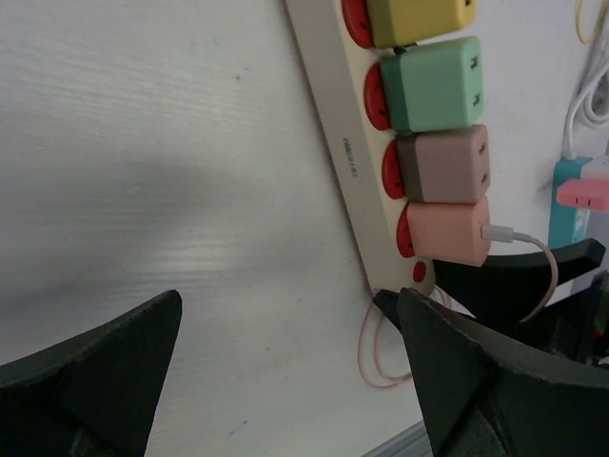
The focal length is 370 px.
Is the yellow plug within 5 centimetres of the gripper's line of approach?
nope
